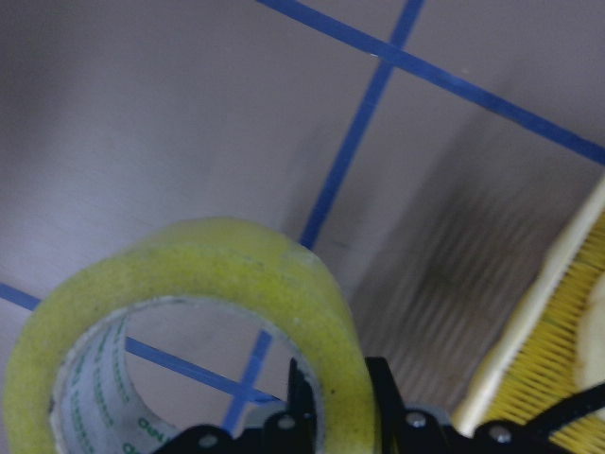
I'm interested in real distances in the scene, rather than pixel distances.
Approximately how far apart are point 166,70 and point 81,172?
0.082 meters

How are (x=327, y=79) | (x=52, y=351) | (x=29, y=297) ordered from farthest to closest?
(x=29, y=297) > (x=327, y=79) > (x=52, y=351)

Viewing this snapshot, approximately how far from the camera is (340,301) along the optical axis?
16.9cm

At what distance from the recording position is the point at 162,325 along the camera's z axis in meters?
0.287

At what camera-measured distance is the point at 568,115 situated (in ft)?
0.873

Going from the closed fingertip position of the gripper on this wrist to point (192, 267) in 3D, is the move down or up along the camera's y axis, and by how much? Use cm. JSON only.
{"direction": "up", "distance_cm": 4.7}

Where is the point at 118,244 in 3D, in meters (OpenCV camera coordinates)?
(-0.118, 0.011, 0.279)

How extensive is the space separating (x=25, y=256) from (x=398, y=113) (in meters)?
0.252

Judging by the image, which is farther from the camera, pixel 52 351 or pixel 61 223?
pixel 61 223

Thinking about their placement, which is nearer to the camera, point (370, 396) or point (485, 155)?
point (370, 396)

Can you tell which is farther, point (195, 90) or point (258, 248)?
point (195, 90)

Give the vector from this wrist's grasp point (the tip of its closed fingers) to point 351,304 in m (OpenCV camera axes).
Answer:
(0.018, -0.008, 0.125)

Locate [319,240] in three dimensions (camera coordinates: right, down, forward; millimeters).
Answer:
(10, 9, 278)

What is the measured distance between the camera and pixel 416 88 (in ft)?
0.866

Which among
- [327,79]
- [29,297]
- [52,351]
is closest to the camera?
[52,351]

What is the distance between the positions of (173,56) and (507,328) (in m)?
0.269

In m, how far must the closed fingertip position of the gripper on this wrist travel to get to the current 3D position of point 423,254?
0.141

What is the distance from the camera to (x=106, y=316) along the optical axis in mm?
124

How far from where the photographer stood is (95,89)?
26.4 centimetres

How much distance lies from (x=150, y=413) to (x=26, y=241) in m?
0.161

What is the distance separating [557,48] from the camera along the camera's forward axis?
26.0 centimetres

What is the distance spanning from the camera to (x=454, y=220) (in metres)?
0.277

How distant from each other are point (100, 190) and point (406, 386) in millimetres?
235

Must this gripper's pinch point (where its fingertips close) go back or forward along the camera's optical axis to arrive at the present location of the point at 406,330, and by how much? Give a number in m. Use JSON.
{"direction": "forward", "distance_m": 0.128}

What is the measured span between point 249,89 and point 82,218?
132mm

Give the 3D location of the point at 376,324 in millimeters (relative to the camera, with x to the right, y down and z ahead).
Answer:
(47, 64, 287)

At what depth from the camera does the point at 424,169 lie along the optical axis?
272 mm
